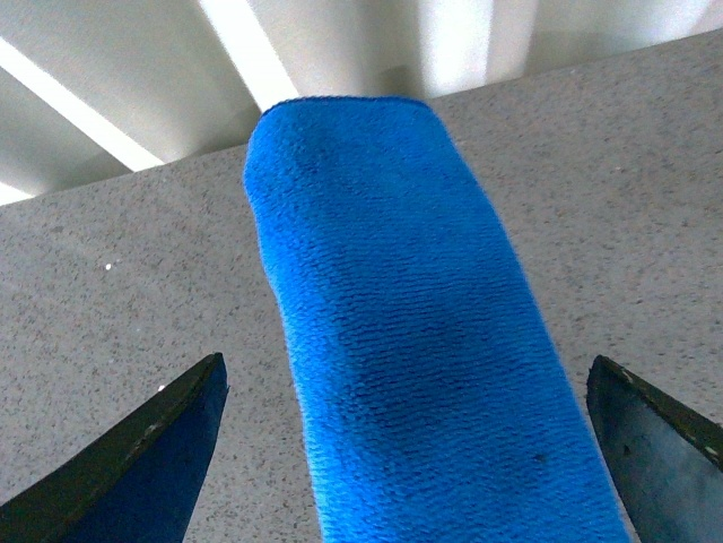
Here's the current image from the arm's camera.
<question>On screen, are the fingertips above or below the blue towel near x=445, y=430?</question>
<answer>In the camera image, the fingertips are above the blue towel near x=445, y=430.</answer>
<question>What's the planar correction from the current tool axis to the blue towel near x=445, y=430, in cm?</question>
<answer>About 1.6 cm to the right and 3.5 cm down.</answer>
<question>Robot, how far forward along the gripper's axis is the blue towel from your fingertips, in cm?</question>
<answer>Close to 1.4 cm.</answer>
